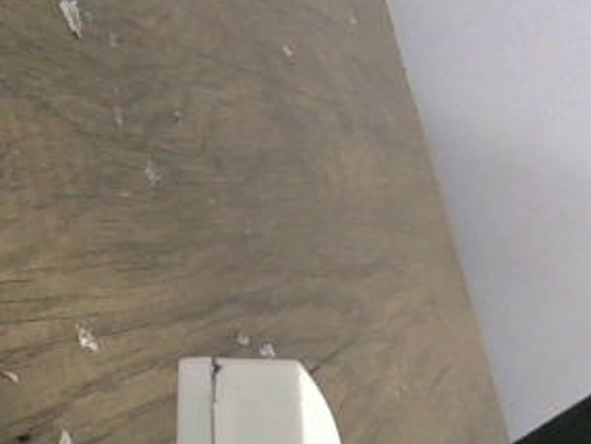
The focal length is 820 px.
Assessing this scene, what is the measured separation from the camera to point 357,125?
1.524 ft

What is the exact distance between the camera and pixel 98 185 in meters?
0.190

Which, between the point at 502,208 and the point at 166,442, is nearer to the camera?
the point at 166,442

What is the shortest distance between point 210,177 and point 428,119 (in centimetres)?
49.0

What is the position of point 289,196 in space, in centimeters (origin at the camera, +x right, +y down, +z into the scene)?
(-0.3, -0.9, 31.8)

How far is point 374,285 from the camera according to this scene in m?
0.395

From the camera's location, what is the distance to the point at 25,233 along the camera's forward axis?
159mm

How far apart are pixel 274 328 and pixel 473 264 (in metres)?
0.470

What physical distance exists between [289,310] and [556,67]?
1.589 ft

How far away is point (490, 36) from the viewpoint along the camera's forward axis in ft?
2.298

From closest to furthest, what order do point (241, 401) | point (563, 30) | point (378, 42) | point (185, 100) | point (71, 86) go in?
point (241, 401), point (71, 86), point (185, 100), point (378, 42), point (563, 30)

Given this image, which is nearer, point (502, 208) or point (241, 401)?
point (241, 401)

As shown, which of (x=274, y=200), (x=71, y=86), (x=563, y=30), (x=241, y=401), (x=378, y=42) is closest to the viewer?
(x=241, y=401)

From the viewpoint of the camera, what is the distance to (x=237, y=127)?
0.286 meters

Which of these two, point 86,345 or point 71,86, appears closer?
point 86,345

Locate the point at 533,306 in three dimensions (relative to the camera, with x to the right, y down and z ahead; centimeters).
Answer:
(20.3, 7.2, 69.4)

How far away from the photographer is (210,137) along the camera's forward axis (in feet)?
0.856

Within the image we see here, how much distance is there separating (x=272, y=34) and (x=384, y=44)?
0.278 metres

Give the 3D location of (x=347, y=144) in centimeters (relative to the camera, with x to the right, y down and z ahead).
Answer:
(2.6, -3.9, 42.7)

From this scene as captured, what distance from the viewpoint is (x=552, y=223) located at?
2.261 feet

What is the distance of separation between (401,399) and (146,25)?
221 millimetres

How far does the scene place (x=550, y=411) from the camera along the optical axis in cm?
69.3

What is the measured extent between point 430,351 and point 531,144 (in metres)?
0.284
